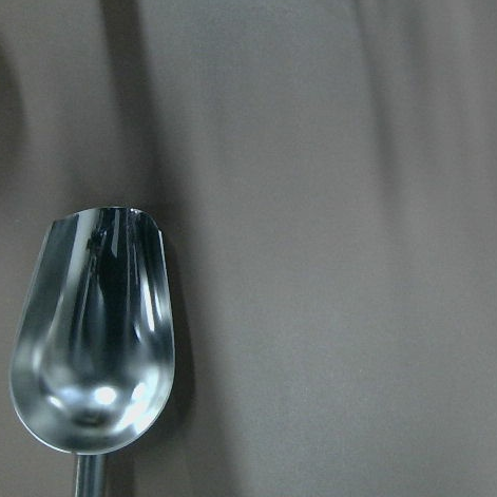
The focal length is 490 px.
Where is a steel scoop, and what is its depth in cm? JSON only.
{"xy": [94, 357], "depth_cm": 29.8}
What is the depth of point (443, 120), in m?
0.324
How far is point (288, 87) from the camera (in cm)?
31.9
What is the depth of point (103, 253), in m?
0.304
